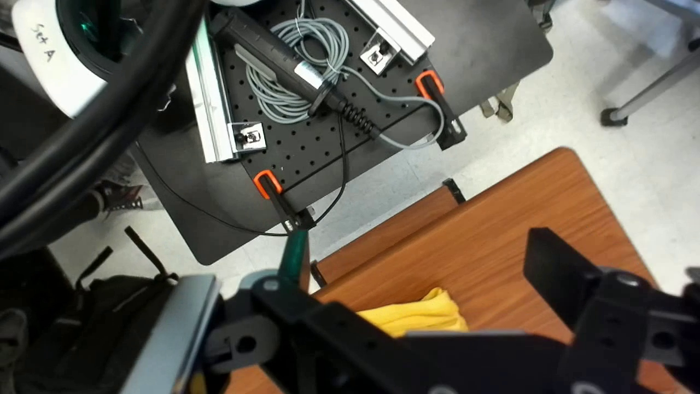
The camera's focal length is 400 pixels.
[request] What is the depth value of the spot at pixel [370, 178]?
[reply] 123.9 centimeters
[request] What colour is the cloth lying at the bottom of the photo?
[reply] The cloth is yellow.
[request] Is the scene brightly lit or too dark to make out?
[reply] The scene is brightly lit, and most objects can be made out.
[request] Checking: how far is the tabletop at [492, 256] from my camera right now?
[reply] 52.4 centimeters
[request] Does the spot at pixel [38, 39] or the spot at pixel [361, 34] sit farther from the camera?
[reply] the spot at pixel [361, 34]
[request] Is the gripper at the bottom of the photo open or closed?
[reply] It is open.
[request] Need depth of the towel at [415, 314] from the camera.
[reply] 52.0 centimeters
